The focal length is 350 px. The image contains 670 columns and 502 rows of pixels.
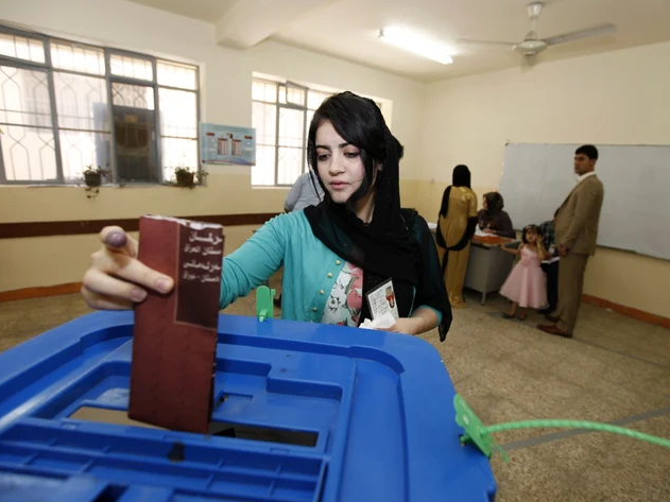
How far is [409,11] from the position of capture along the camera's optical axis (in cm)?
332

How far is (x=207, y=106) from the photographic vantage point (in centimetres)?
406

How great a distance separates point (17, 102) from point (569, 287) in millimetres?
5299

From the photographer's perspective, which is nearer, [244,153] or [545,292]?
[545,292]

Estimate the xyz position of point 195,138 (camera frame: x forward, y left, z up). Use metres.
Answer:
(4.16, 1.63, 1.32)

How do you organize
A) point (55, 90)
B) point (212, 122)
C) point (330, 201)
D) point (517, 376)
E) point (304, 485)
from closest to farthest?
point (304, 485) → point (330, 201) → point (517, 376) → point (55, 90) → point (212, 122)

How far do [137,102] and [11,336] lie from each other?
2485mm

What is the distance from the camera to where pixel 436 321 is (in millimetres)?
1066

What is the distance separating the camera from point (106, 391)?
56 cm

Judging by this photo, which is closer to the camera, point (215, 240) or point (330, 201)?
point (215, 240)

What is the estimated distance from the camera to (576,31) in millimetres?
3478

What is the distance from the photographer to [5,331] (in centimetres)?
280

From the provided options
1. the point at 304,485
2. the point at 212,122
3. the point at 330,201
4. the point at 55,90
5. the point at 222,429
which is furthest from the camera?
the point at 212,122

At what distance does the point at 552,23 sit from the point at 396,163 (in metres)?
3.63

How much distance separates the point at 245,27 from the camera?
3433 millimetres

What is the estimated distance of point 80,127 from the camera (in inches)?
139

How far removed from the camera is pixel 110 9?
11.0 ft

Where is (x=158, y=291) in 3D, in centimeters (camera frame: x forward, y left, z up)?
(42, 21, -5)

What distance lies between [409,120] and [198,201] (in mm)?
3876

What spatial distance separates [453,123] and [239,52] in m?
3.49

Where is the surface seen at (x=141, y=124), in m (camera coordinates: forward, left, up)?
(3.82, 2.08, 1.36)

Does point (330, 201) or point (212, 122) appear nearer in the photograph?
point (330, 201)

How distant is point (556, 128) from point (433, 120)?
2.11 metres
